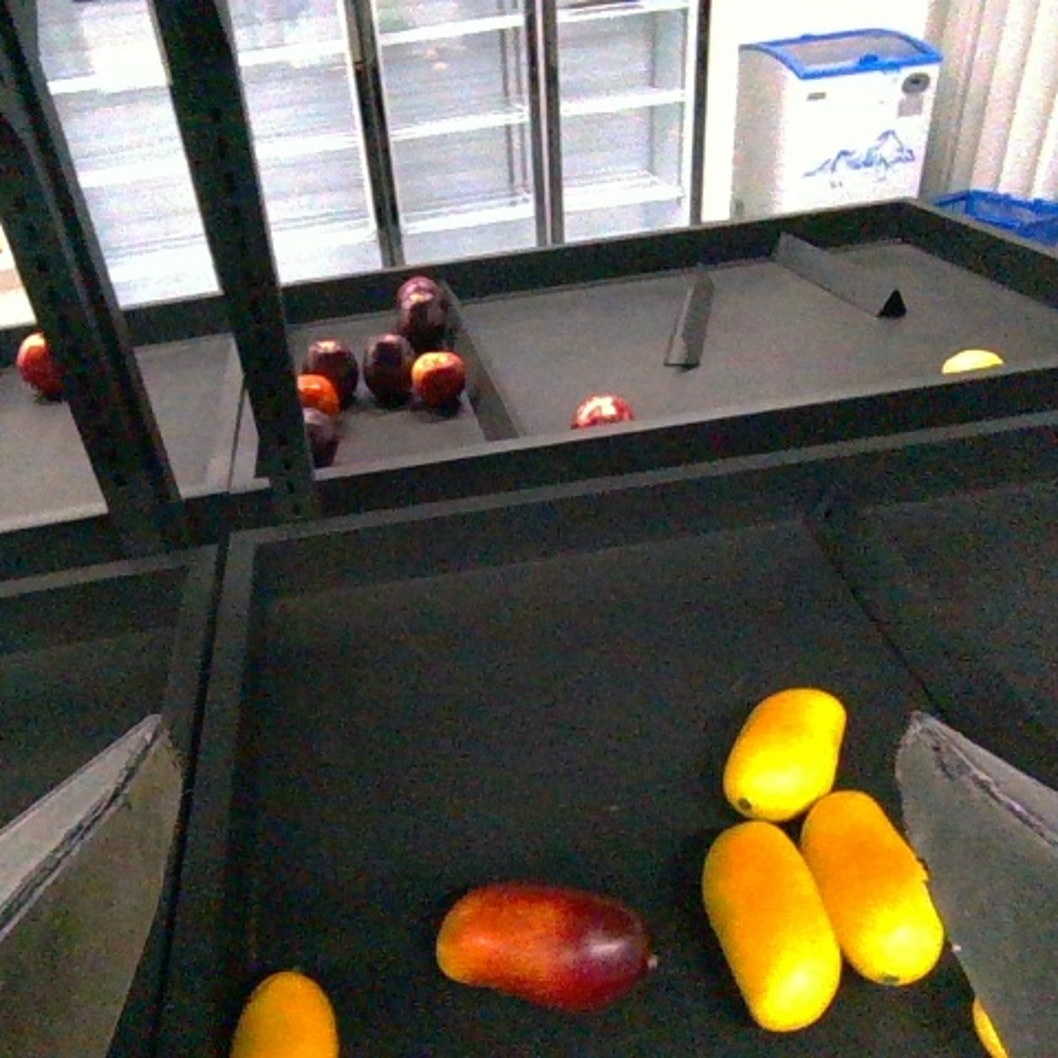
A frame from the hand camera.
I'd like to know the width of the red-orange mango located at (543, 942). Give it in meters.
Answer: roughly 0.065 meters
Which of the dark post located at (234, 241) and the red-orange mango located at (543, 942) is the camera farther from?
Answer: The dark post is further.
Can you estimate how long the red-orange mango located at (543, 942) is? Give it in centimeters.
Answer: That's around 12.1 centimeters.
